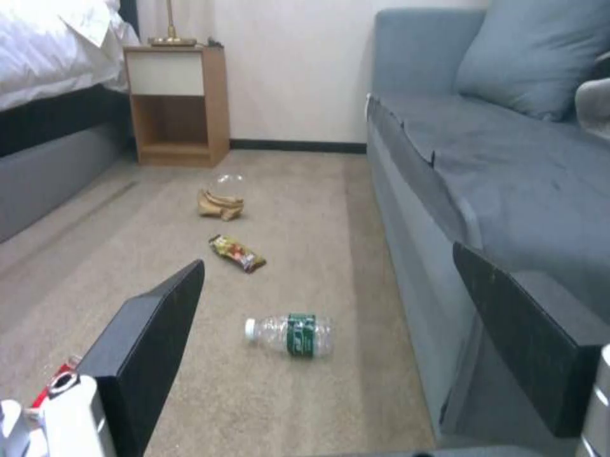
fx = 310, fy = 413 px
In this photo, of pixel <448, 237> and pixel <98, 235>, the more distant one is pixel <98, 235>.
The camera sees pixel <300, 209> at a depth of 122.4 cm.
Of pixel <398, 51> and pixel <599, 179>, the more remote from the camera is pixel <398, 51>.
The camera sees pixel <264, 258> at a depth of 94.6 cm.
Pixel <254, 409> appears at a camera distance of 54.8 cm.
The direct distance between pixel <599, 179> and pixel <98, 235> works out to 128.0 cm.
